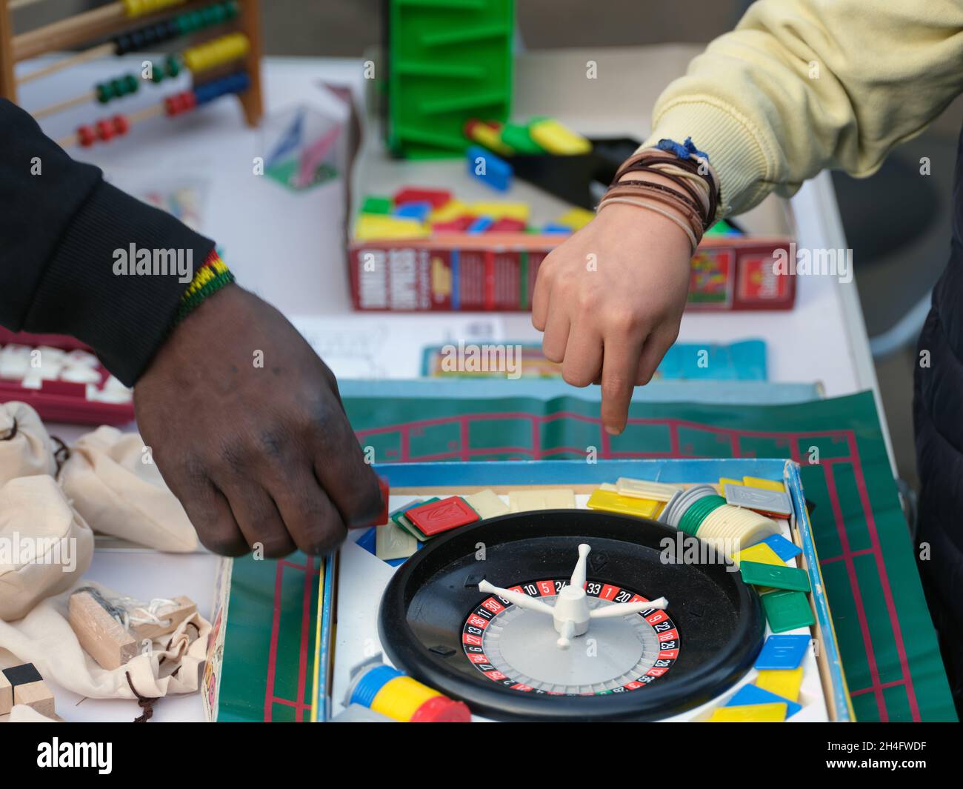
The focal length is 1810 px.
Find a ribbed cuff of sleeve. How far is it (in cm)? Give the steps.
Position in the image: (118, 279)
Edge pixels: (89, 343), (150, 206)
Size in the image = √((150 - 89)² + (343 - 206)²) = 150 px
Real size ≈ 7.9 cm
Distance from the camera = focal length × real size / size in the image = 1810 × 7.9 / 150 = 95.3 cm
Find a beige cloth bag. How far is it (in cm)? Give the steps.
Position in the image: (125, 491)
Edge pixels: (74, 445), (190, 551)
Size in the image = √((190 - 74)² + (551 - 445)²) = 157 px
Real size ≈ 10.1 cm
Distance from the camera = focal length × real size / size in the image = 1810 × 10.1 / 157 = 116.4 cm
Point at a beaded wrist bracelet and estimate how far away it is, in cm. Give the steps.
Position in the image: (204, 284)
Edge pixels: (174, 324), (222, 260)
Size in the image = √((222 - 174)² + (324 - 260)²) = 80 px
Real size ≈ 4.3 cm
Distance from the camera = focal length × real size / size in the image = 1810 × 4.3 / 80 = 97.3 cm
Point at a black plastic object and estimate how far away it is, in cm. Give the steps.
Position in the image: (555, 553)
Edge pixels: (381, 599), (763, 622)
Size in the image = √((763 - 381)² + (622 - 599)²) = 383 px
Real size ≈ 21.2 cm
Distance from the camera = focal length × real size / size in the image = 1810 × 21.2 / 383 = 100.2 cm
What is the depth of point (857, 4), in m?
1.055
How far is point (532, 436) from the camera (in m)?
1.259
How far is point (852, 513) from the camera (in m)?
1.150
